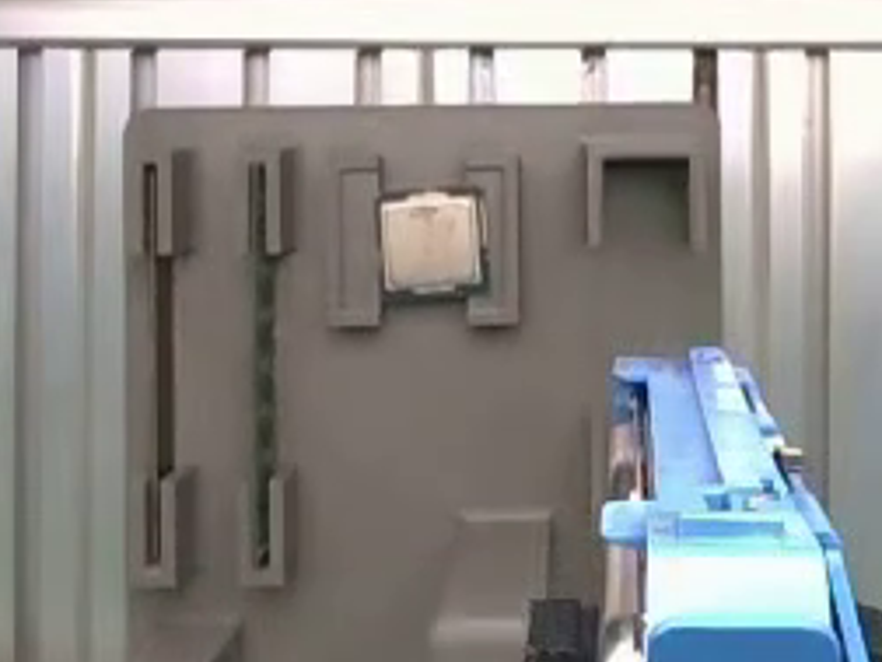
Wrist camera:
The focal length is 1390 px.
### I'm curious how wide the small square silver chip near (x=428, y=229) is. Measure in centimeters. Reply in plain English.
Maybe 3.4 centimetres.

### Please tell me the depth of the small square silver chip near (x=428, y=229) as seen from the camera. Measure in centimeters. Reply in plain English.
It's 46.9 centimetres away.

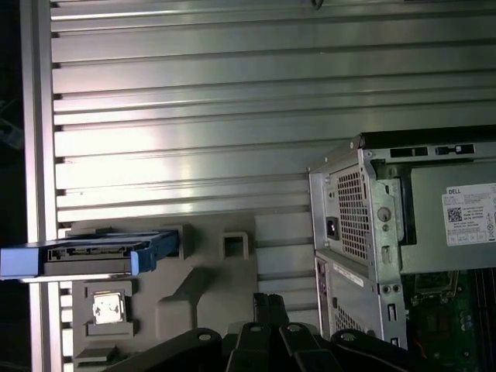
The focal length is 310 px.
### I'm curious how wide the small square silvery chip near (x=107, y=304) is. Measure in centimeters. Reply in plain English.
Maybe 3.4 centimetres.

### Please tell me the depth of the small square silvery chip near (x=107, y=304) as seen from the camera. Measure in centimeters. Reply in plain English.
It's 34.2 centimetres away.

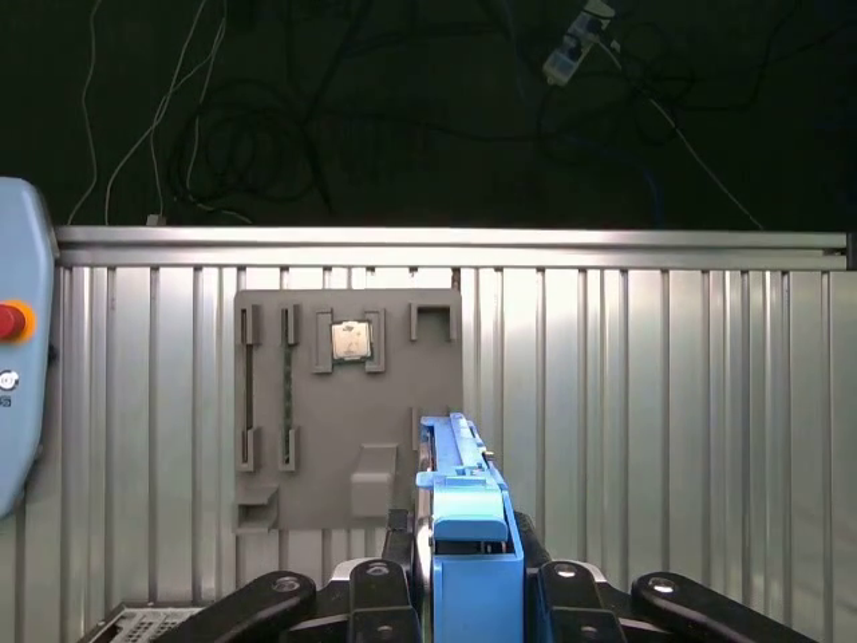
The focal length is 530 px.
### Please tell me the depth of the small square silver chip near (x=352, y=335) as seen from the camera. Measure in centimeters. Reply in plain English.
It's 46.9 centimetres away.

